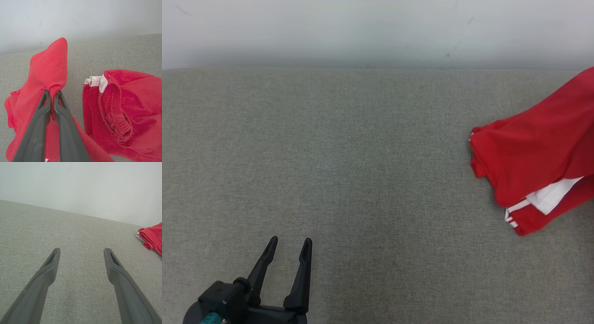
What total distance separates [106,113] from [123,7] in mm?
326

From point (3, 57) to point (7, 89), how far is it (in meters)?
0.141

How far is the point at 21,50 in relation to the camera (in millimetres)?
494

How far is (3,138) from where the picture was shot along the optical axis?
217 mm

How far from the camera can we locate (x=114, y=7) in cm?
35.9

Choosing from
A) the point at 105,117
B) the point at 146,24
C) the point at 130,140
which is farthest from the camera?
the point at 146,24

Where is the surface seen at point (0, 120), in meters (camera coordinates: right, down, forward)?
(-0.191, 0.096, 0.232)

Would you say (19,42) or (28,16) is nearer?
(28,16)

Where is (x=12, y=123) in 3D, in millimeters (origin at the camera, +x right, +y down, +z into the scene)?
(-148, 93, 217)

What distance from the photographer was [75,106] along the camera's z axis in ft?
0.809

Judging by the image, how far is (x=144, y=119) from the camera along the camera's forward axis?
20.5cm

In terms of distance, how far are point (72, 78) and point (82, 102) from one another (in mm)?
68

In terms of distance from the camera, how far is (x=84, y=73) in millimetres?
286

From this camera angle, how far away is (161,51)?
332 mm

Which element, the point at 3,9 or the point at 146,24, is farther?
the point at 146,24

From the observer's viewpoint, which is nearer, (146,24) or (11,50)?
(146,24)

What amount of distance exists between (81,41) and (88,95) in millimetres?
301

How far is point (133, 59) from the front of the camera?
0.312 metres

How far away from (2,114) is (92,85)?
0.744ft

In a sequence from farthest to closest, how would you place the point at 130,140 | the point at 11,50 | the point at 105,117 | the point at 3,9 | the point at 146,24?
the point at 11,50
the point at 146,24
the point at 3,9
the point at 105,117
the point at 130,140

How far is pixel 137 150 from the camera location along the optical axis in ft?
0.628

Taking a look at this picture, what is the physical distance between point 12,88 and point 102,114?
0.768 ft

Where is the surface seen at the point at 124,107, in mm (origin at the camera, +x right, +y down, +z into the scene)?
(76, 48, 220)
